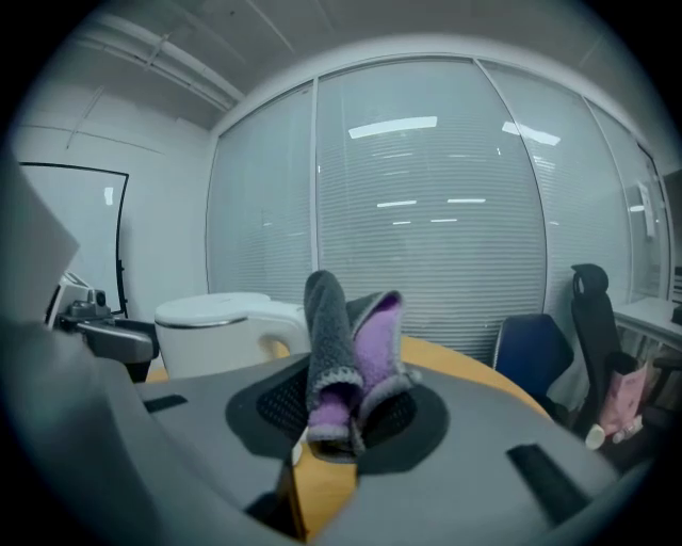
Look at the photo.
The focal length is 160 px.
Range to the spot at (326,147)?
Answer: about 72.4 centimeters
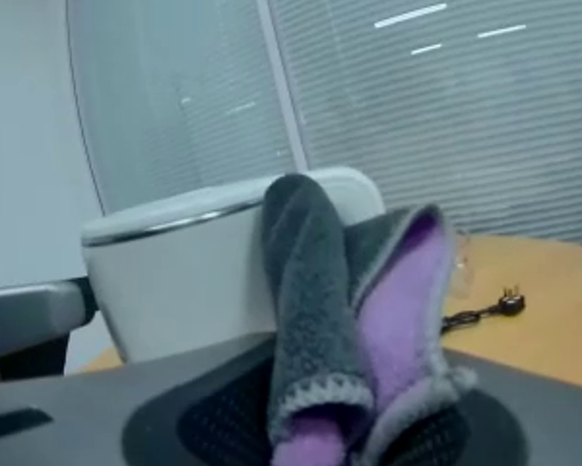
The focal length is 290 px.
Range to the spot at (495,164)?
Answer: about 55.9 centimeters
